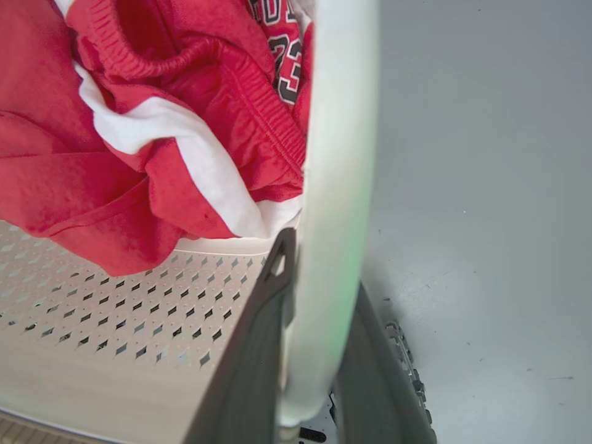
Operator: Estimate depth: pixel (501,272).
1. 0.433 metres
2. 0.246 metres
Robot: 1.
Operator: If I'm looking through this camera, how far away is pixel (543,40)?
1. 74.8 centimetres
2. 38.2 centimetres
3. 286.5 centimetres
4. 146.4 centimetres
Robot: 2.
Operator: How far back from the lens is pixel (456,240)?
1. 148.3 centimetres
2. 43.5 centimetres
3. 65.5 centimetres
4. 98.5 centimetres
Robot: 2.
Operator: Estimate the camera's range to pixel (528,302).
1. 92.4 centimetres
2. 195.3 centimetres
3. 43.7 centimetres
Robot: 3.
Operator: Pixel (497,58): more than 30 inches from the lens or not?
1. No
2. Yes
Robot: 1.
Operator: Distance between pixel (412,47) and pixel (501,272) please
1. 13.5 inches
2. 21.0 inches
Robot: 1.
